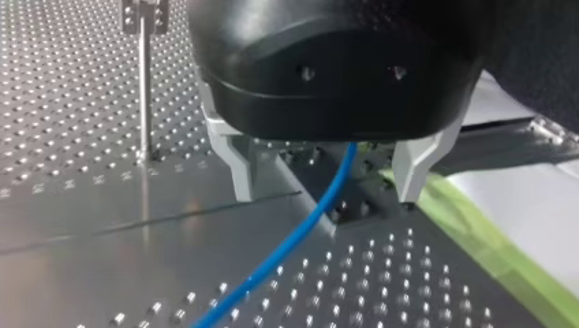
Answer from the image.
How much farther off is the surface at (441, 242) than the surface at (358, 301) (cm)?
About 6.2 centimetres.
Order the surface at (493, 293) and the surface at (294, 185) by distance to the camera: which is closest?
The surface at (493, 293).
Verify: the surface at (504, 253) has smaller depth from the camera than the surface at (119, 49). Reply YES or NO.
YES.
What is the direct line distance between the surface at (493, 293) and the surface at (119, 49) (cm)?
About 47.4 centimetres.
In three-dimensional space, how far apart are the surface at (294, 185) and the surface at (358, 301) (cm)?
About 12.1 centimetres.
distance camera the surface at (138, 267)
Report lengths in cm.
About 25.9 centimetres.
